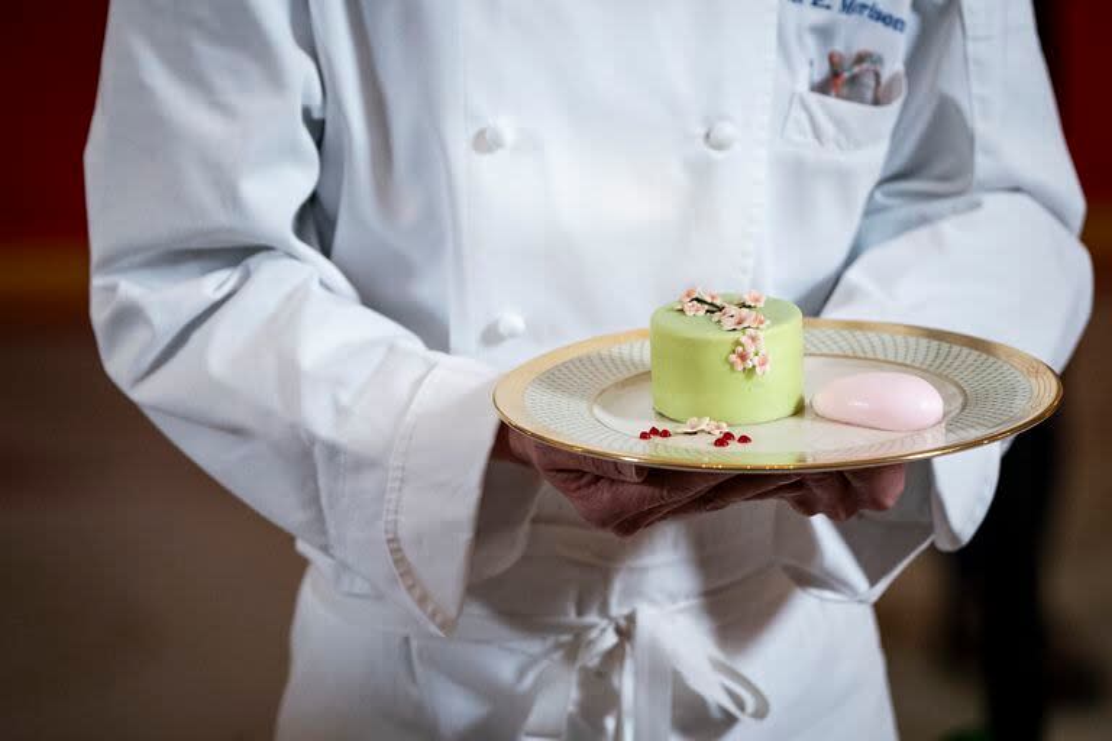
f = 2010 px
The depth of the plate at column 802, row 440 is 0.99 meters.
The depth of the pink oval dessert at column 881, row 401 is 0.97 meters.
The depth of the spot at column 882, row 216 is 1.31 meters.
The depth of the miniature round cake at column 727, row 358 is 1.03 meters.
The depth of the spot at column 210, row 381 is 1.11 meters.
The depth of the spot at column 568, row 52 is 1.13 meters.
